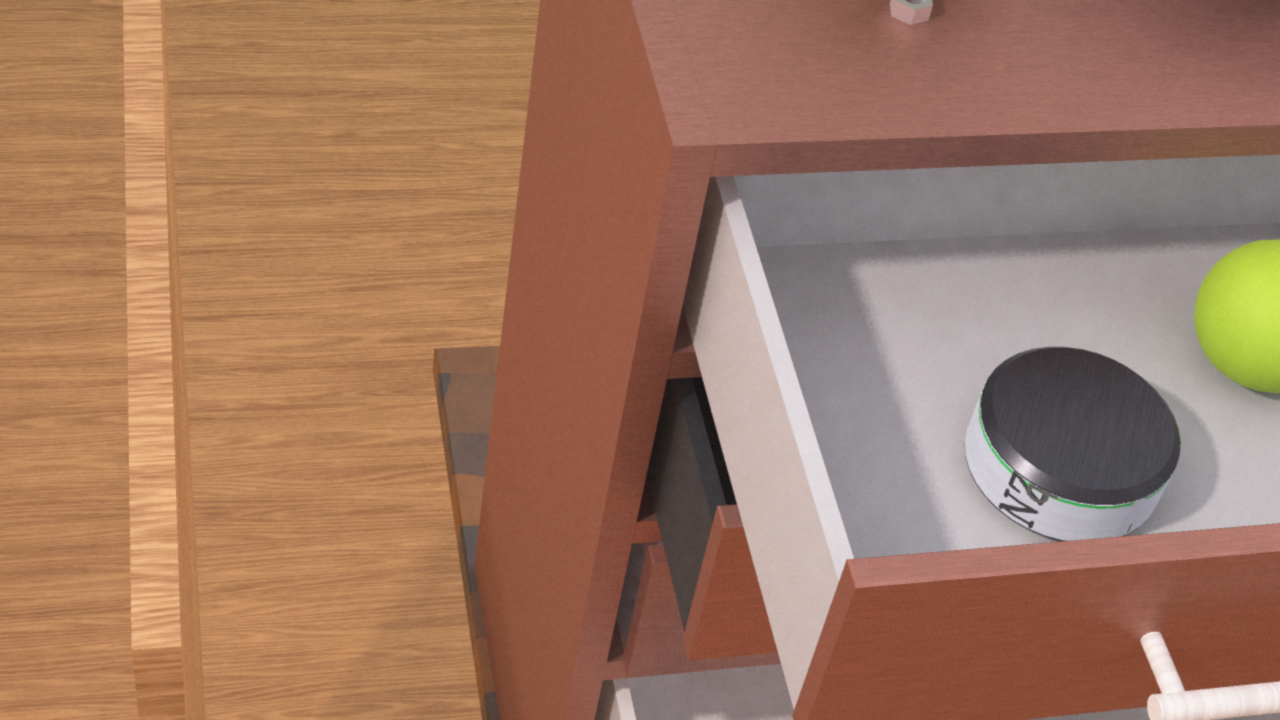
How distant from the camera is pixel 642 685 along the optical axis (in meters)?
1.202

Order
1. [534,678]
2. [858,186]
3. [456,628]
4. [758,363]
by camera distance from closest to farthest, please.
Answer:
[758,363] < [858,186] < [534,678] < [456,628]

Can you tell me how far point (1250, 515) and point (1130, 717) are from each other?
403 millimetres

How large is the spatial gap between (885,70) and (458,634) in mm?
1720

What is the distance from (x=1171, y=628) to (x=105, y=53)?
2.600 meters

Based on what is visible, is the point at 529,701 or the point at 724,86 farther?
the point at 529,701

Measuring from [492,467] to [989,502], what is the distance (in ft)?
1.706

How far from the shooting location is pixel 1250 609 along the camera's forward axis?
0.746m

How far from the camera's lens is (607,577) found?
1005 mm

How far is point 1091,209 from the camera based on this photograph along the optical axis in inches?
37.59

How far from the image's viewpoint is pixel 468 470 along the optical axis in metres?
1.477

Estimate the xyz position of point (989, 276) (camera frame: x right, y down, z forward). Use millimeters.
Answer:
(162, -39, 937)

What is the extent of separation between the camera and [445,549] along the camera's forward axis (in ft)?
8.350

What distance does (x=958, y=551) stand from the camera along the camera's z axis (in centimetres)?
69.8

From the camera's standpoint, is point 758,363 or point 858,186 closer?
point 758,363

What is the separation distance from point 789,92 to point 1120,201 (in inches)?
8.55

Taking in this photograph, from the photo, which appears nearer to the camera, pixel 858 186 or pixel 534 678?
pixel 858 186

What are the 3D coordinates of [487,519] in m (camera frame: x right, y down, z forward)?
(-0.101, 0.106, 1.342)

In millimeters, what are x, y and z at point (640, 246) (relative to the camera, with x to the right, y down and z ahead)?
(0, -48, 854)

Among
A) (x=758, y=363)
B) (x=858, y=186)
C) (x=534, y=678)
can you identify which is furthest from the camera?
(x=534, y=678)

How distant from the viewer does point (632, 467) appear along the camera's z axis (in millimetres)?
940

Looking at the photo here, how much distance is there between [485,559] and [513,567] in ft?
0.396

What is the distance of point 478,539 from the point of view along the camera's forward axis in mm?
1390
